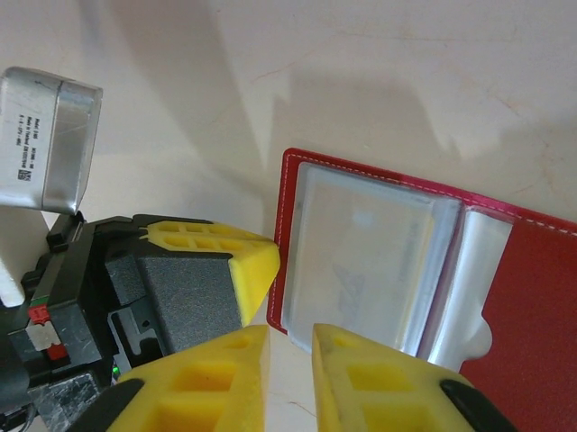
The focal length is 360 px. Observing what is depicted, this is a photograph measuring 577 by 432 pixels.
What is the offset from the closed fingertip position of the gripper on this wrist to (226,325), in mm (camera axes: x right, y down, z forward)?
(-27, 13, 57)

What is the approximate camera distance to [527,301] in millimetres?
116

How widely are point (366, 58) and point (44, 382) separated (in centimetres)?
16.0

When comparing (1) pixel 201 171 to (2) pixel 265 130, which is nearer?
(2) pixel 265 130

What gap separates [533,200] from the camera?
0.114 meters

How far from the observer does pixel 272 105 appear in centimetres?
17.6

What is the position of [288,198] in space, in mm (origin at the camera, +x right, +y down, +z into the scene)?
(1, -9, 174)

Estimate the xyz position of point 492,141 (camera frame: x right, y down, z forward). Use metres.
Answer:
(0.069, -0.025, 0.118)

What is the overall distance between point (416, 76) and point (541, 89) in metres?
0.039

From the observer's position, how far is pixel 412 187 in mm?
137

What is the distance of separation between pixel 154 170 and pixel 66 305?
0.168 m

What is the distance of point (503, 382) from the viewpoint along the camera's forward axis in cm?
12.6

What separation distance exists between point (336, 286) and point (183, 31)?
0.556 ft

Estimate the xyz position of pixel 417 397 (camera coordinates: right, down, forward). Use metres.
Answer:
(0.022, 0.030, 0.058)

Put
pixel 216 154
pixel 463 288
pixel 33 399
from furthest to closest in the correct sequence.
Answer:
pixel 216 154 > pixel 463 288 > pixel 33 399

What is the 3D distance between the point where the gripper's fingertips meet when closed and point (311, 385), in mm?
127

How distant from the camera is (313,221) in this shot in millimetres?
160

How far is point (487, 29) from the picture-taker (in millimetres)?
112

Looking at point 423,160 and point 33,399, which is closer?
point 33,399

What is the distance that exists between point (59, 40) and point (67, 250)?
0.276 metres

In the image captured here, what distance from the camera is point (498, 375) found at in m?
0.127

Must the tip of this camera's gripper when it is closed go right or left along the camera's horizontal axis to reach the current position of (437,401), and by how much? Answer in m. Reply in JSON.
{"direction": "right", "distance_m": 0.023}

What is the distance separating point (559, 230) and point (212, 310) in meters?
0.126

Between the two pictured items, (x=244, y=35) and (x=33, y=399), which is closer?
(x=33, y=399)

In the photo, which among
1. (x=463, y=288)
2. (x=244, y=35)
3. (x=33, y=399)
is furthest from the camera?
(x=244, y=35)

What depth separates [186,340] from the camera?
0.480 feet

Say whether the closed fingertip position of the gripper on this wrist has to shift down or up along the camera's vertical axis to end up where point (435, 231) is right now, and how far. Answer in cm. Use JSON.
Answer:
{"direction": "up", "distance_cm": 2.8}
